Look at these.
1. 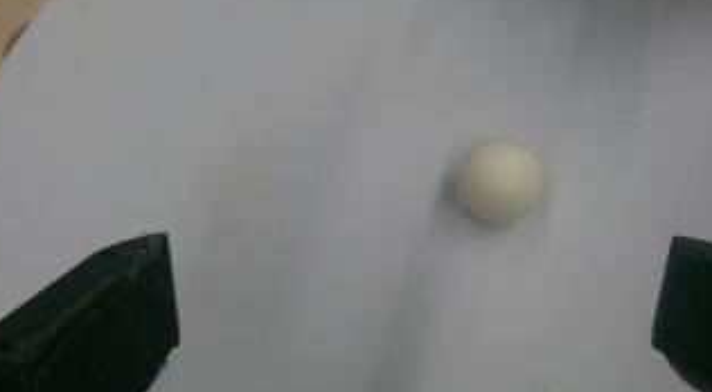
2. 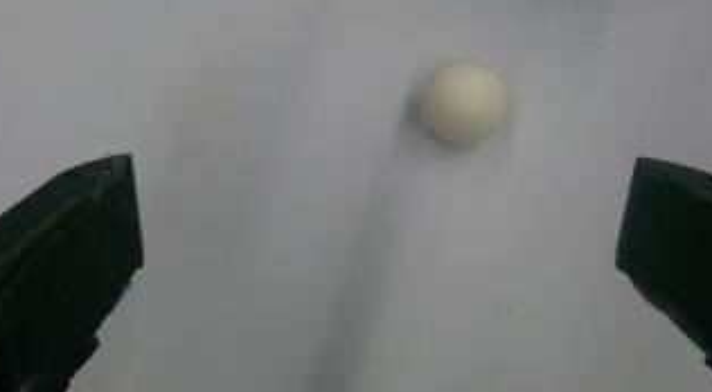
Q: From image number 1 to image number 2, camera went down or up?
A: down
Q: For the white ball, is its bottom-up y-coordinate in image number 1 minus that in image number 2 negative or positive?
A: negative
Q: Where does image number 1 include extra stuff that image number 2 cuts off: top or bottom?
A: top
